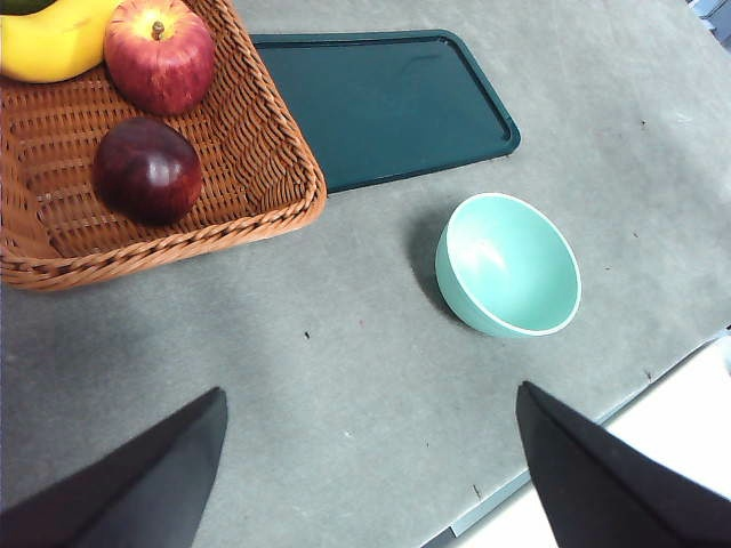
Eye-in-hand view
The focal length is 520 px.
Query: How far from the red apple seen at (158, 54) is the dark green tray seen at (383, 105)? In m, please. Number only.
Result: 0.218
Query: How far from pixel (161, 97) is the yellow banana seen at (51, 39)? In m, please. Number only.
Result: 0.069
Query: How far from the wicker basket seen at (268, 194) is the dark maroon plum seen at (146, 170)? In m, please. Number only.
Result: 0.089
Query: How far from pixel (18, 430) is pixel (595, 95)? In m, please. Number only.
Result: 0.670
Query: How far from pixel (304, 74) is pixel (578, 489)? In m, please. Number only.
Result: 0.443
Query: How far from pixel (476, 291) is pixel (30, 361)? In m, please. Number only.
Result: 0.317
